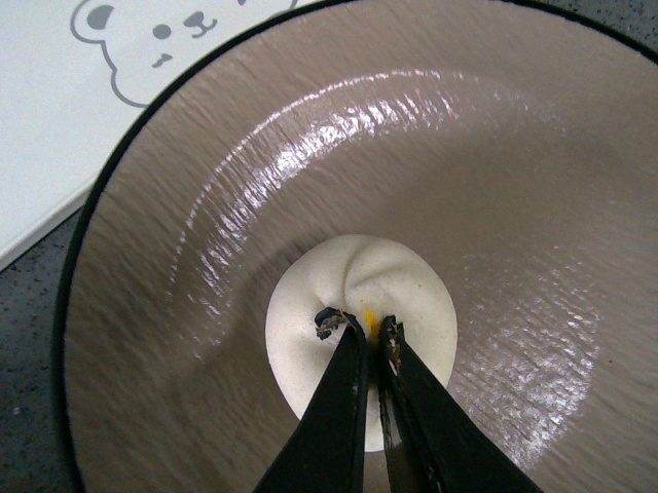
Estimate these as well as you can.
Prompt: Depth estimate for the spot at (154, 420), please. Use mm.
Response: About 114 mm.

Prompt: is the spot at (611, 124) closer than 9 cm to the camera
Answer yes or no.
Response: no

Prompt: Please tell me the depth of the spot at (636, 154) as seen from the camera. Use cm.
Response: Somewhere near 13.7 cm.

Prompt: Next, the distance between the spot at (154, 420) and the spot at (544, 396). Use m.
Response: My estimate is 0.116 m.

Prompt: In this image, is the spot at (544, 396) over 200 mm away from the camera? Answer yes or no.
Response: no

